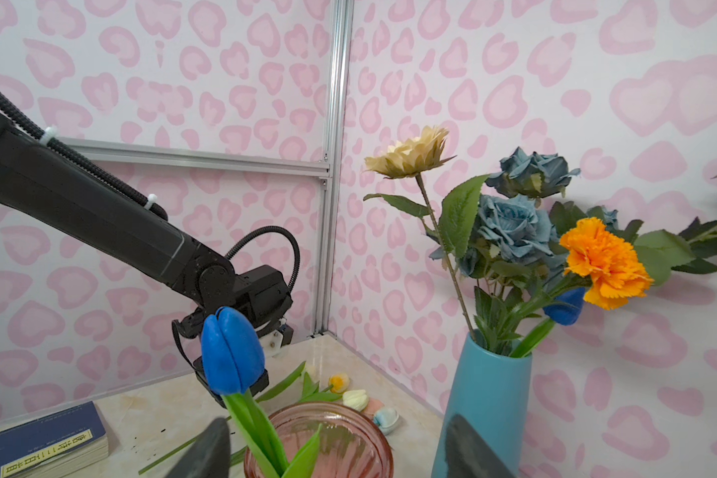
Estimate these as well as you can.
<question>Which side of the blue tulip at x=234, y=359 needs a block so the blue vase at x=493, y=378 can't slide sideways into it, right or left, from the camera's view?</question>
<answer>right</answer>
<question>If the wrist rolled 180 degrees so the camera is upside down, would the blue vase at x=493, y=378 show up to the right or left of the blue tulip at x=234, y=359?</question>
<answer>left</answer>
